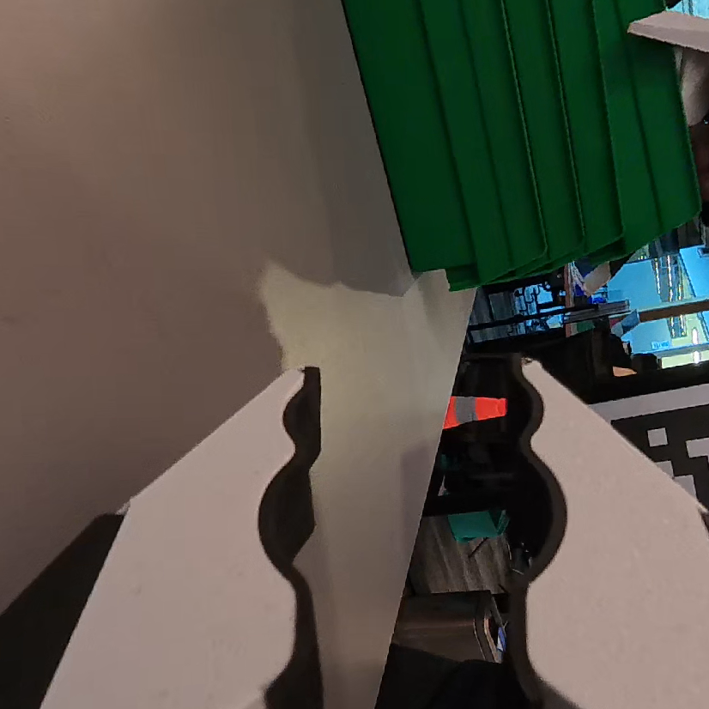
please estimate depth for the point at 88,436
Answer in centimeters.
19.8cm.
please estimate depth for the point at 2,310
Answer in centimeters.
18.2cm.
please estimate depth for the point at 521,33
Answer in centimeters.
45.3cm.
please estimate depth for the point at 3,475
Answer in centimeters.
17.1cm.
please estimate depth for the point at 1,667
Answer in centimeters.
7.2cm.
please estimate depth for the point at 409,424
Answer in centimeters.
46.4cm.
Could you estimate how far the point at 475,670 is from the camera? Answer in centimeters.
39.8cm.
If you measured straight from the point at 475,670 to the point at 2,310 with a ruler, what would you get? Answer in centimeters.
33.9cm.
